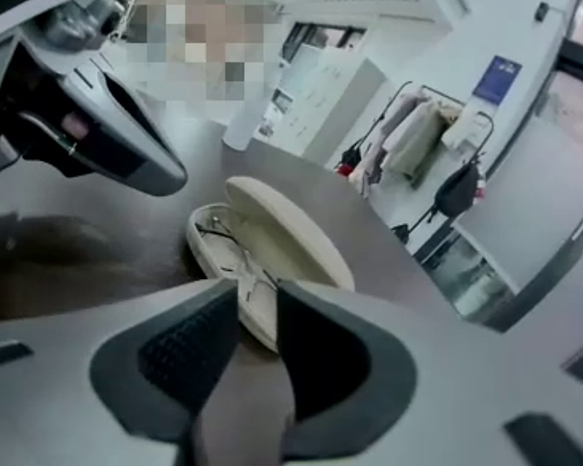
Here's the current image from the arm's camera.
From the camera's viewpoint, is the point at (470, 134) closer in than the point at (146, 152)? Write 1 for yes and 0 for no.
0
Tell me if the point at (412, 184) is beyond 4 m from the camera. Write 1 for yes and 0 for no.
0
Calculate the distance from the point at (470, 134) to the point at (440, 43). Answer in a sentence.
Between the point at (470, 134) and the point at (440, 43), the distance is 1.16 m.
